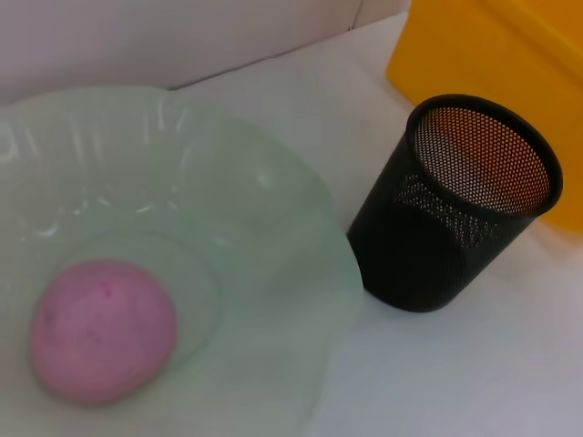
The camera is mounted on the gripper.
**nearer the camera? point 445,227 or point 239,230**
Point 445,227.

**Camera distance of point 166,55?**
About 15.3 inches.

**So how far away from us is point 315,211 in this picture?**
About 12.4 inches.

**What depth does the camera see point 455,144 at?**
About 12.8 inches.

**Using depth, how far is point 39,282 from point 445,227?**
About 8.3 inches.

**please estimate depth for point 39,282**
About 11.5 inches.

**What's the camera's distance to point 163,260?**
About 12.6 inches.

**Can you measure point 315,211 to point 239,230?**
About 2.1 inches.

